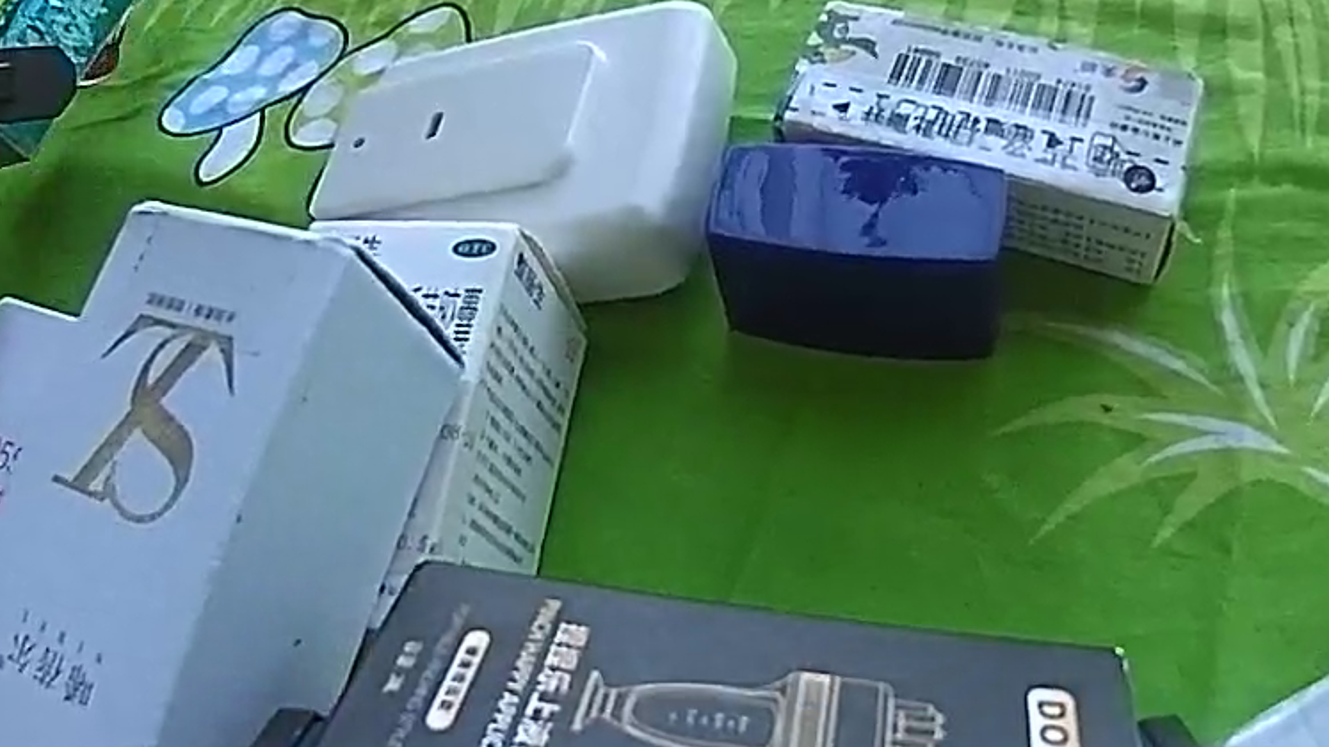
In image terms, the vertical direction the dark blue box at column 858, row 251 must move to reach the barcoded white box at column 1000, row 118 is up.
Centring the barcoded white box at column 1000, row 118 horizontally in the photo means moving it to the left.
